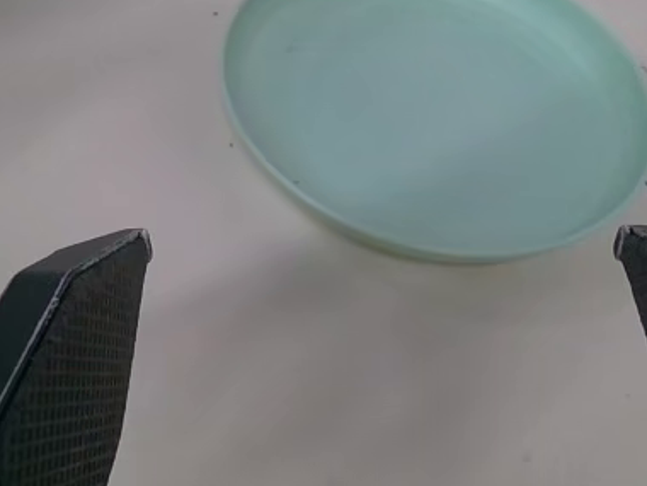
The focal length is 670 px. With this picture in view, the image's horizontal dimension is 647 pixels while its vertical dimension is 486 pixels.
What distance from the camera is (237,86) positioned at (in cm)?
28.4

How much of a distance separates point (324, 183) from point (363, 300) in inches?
2.09

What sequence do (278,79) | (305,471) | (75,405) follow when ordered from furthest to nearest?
(278,79) → (305,471) → (75,405)

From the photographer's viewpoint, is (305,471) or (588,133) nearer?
(305,471)

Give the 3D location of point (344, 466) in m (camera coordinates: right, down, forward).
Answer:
(0.006, 0.071, 0.216)

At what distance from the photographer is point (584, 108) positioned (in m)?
0.325

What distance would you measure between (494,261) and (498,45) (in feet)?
0.474

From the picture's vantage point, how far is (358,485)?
0.213 m

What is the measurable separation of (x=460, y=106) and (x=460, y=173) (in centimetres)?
4.1

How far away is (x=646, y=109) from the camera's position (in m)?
0.307

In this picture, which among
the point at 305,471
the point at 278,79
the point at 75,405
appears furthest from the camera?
the point at 278,79

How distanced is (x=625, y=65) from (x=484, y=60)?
6.5cm

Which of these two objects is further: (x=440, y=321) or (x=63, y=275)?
(x=440, y=321)

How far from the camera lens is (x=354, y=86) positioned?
0.309 m

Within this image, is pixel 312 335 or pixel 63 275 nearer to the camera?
pixel 63 275

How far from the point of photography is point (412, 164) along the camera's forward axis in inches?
11.37

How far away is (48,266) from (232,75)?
220 millimetres

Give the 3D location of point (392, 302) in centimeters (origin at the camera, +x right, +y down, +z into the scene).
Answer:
(2.5, 2.2, 25.2)

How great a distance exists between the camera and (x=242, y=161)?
0.282m

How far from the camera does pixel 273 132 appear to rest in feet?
0.922

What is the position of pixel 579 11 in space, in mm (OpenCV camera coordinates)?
(127, -115, 335)

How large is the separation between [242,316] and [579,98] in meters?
0.202

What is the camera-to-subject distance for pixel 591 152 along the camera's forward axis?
306 millimetres
